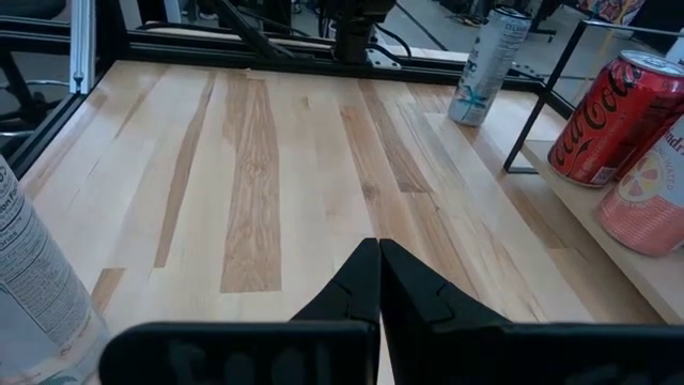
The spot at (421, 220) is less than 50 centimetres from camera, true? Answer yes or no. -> yes
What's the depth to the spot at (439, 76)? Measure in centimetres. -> around 61.5 centimetres
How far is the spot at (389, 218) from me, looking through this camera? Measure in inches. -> around 13.7 inches
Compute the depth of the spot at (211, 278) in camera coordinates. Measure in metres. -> around 0.268 metres
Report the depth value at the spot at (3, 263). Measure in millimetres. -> around 136 millimetres
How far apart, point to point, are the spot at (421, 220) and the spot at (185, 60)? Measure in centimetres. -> around 43.2 centimetres
